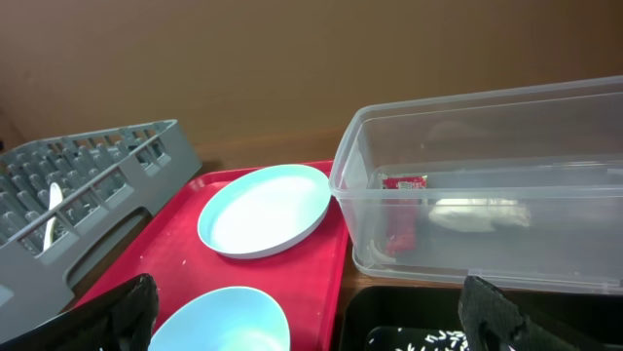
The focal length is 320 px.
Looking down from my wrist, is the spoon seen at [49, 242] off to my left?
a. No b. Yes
b.
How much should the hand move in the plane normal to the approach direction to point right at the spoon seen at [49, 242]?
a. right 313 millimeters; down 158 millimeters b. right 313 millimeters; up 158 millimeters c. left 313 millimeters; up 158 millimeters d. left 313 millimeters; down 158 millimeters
d.
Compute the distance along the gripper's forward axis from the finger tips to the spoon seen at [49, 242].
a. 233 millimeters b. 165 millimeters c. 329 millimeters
a.
